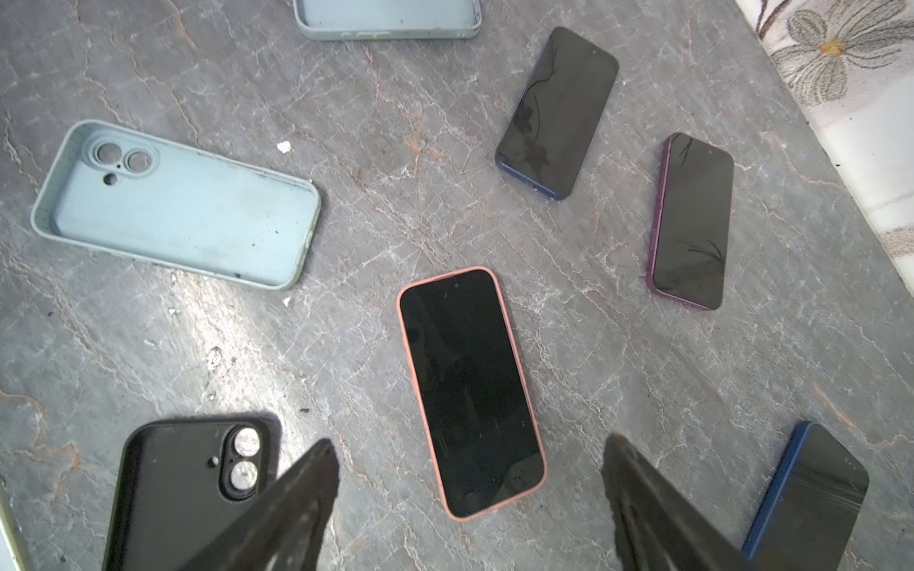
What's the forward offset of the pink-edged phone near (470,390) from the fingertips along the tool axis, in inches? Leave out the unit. 4.2
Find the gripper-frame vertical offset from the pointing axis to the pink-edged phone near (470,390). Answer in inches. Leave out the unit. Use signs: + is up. -3.3
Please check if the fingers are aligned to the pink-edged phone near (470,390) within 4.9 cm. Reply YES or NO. NO
